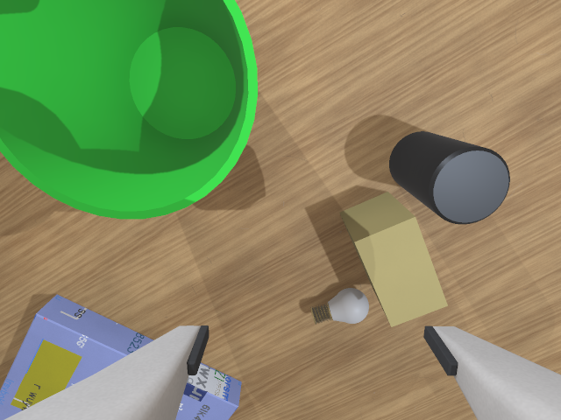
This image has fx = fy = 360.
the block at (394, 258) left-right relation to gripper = right
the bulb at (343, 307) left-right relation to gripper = right
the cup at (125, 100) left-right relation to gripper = left
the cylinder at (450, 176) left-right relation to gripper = right
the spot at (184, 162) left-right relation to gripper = left
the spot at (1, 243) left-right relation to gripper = left
